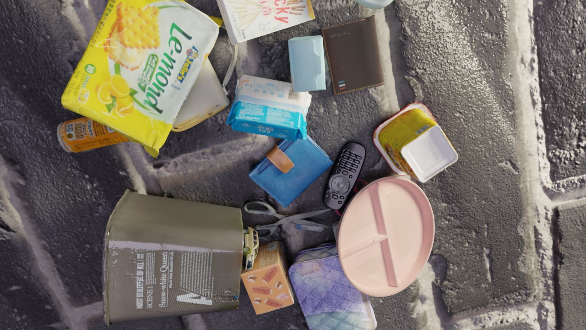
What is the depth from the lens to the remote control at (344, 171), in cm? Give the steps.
Edges: (357, 142), (330, 208)
Actual span across the line of sight ≈ 13.6 cm
Span in the image = sqrt((357 - 330)^2 + (208 - 142)^2) = 71 px
Focal length ≈ 420 px
Distance = focal length * actual span / span in the image = 420 * 13.6 / 71 = 80.5 cm
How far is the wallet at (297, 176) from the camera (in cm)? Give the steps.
Edges: (266, 192), (316, 143)
Actual span across the line of sight ≈ 13.2 cm
Span in the image = sqrt((316 - 266)^2 + (192 - 143)^2) = 70 px
Distance = focal length * actual span / span in the image = 420 * 13.2 / 70 = 79.2 cm
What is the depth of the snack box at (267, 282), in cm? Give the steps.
Edges: (260, 245), (278, 309)
Actual span across the line of sight ≈ 13.0 cm
Span in the image = sqrt((278 - 260)^2 + (309 - 245)^2) = 66 px
Distance = focal length * actual span / span in the image = 420 * 13.0 / 66 = 82.7 cm
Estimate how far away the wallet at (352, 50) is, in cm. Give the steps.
Edges: (347, 22), (360, 90)
Actual span across the line of sight ≈ 12.2 cm
Span in the image = sqrt((360 - 347)^2 + (90 - 22)^2) = 69 px
Distance = focal length * actual span / span in the image = 420 * 12.2 / 69 = 74.3 cm
